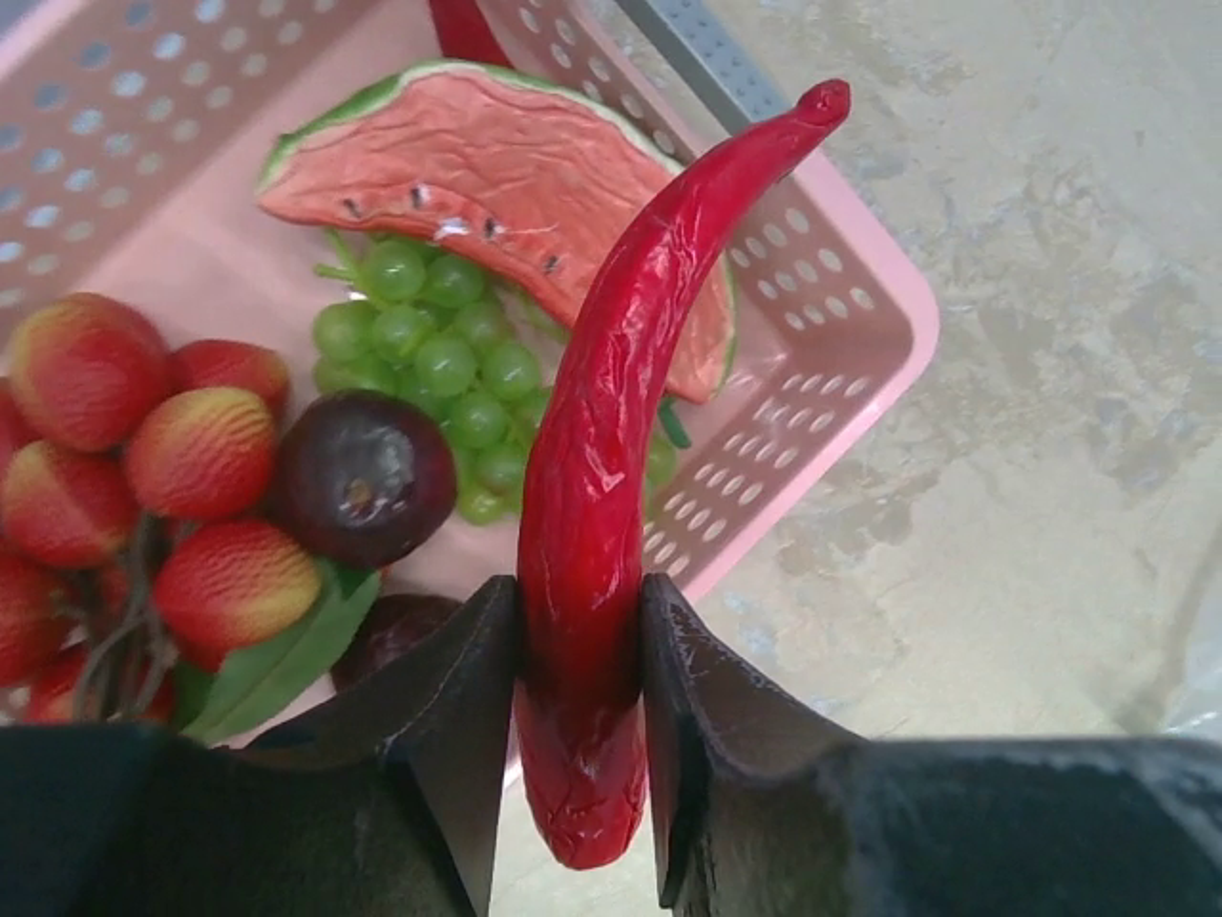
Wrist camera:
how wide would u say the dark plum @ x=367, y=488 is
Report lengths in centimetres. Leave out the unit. 5
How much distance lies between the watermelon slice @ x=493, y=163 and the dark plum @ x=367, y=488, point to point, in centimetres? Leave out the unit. 10
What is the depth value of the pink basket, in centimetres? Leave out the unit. 21
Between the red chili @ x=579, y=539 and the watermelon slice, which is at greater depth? watermelon slice
